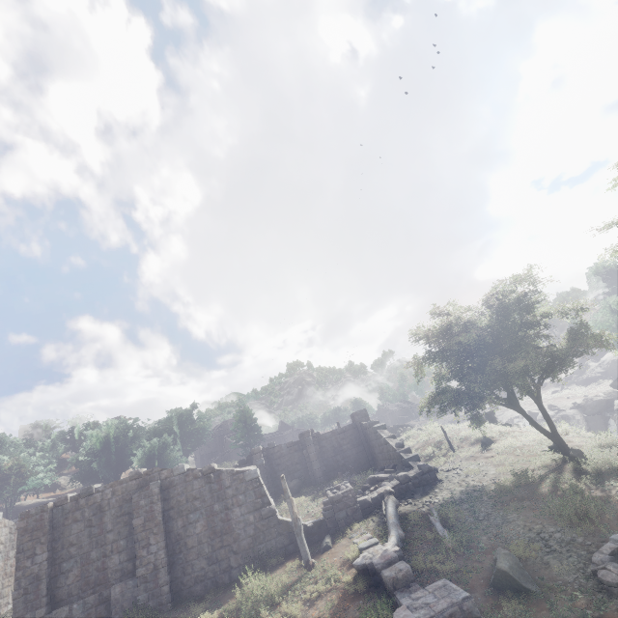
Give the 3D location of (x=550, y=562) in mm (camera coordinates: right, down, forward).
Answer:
(6917, 7248, 8836)

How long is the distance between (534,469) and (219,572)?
15.7 metres

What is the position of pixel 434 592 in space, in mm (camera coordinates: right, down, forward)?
(2936, 6653, 7254)

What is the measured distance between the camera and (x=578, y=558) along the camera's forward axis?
8.56m

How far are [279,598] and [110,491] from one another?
9.98 metres

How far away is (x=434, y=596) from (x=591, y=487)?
353 inches

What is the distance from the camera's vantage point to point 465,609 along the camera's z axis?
649 cm

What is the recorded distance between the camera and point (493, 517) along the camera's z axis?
39.2 ft

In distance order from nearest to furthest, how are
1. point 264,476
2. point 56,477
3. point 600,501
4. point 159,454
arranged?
point 600,501 → point 264,476 → point 159,454 → point 56,477

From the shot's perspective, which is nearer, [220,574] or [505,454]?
[220,574]

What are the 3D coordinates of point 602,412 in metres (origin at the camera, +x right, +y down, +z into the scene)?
(38.00, 13.46, 40.06)

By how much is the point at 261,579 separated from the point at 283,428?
63.0 meters

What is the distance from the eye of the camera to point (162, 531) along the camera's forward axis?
14.7 metres

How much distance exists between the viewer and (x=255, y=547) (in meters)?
15.0

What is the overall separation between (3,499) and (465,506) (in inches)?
2975

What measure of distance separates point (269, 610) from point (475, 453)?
1612 cm

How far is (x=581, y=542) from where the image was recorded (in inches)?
356

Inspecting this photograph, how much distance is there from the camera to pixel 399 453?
62.8 feet

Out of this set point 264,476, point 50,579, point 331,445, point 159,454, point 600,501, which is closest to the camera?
point 600,501

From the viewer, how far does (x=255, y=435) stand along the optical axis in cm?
4034

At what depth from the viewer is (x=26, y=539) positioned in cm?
1430

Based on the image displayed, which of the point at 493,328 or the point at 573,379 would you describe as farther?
the point at 573,379

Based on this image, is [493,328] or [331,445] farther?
[331,445]
